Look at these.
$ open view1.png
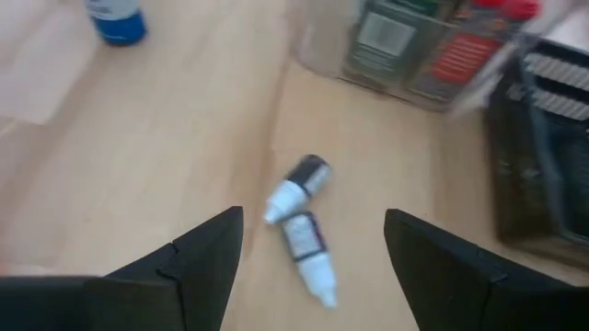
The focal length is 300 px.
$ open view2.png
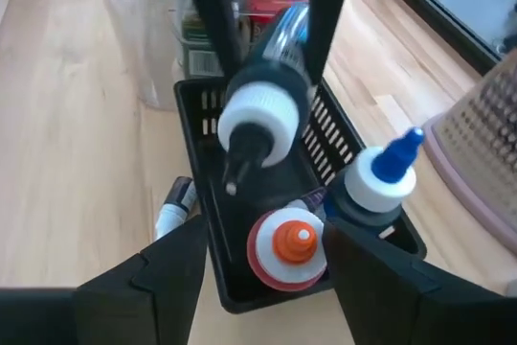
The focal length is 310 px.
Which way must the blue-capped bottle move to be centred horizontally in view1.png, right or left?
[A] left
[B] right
[B]
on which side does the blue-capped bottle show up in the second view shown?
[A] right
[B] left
[A]
